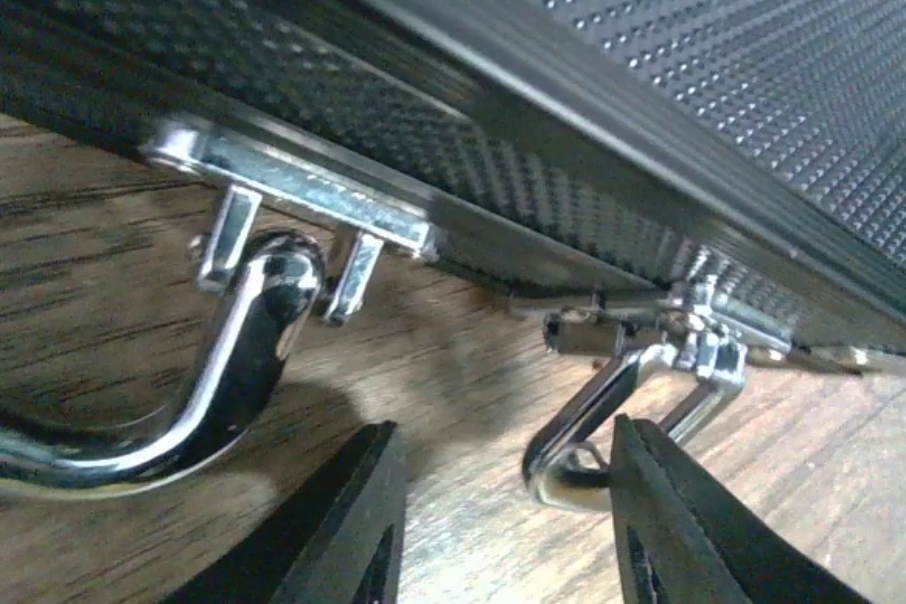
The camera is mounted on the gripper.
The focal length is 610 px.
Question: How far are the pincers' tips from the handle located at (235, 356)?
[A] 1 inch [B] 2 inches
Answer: [B]

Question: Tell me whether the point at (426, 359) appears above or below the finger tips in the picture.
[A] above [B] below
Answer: [A]

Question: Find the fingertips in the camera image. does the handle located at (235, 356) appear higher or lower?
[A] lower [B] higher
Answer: [B]

